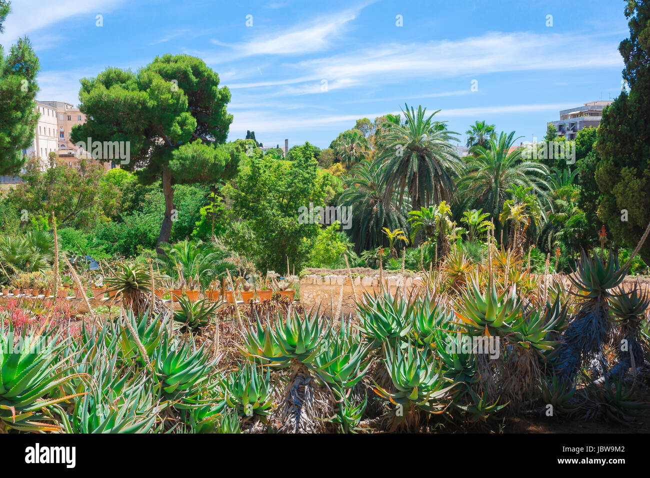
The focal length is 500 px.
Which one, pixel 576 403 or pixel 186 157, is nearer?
pixel 576 403

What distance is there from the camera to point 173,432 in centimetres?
348

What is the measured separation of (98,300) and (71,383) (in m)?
7.18

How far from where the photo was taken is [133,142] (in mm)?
21406

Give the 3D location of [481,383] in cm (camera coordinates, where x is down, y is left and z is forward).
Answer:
(136, -147, 466)

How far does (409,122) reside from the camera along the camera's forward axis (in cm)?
2341

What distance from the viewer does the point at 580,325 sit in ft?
17.4

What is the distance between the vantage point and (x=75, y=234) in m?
18.8

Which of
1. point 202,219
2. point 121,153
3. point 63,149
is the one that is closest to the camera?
point 121,153

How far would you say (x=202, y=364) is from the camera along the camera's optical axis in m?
3.80

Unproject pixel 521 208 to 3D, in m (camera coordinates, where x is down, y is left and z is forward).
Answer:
(-1.01, -6.38, 16.19)

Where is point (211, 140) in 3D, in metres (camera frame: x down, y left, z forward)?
(-5.15, 5.95, 26.02)

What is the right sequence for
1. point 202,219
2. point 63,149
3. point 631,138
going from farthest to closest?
point 63,149, point 202,219, point 631,138

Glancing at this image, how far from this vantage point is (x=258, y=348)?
4113 mm

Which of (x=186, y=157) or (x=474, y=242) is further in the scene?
(x=186, y=157)

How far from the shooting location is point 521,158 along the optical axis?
96.3 feet

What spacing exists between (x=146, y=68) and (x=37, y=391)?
24.3 m

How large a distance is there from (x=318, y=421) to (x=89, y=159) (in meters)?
22.8

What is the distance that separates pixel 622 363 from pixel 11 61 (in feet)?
55.1

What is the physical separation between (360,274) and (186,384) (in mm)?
7315

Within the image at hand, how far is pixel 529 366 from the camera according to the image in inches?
185

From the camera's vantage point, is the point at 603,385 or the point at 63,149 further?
the point at 63,149

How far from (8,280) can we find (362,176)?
1968 cm
